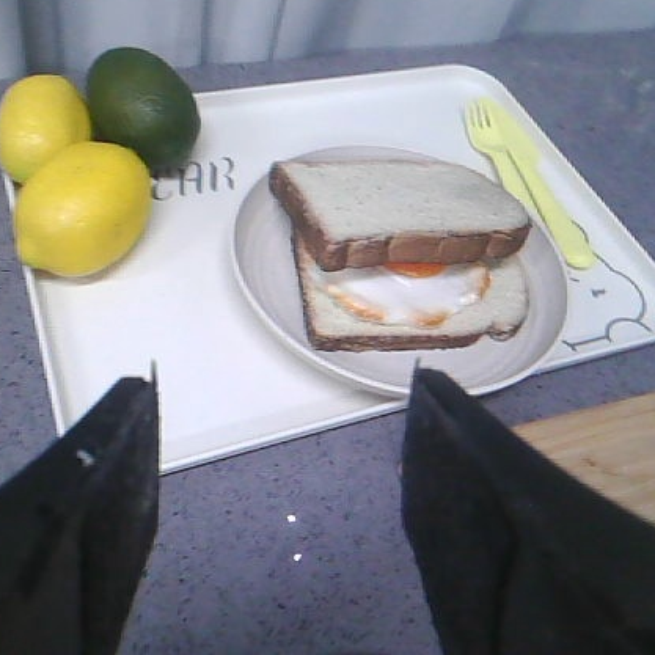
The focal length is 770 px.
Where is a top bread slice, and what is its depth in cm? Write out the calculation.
Position in the image: (363, 214)
Edge pixels: (290, 216), (525, 211)
Size in the image = √((525 - 290)² + (216 - 211)²) = 235 px
Physical size ≈ 14.0 cm
Distance = focal length × physical size / size in the image = 770 × 14.0 / 235 = 45.9 cm
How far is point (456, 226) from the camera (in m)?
0.431
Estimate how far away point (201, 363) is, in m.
0.413
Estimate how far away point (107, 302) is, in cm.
43.0
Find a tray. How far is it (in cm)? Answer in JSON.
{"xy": [168, 308], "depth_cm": 43.4}
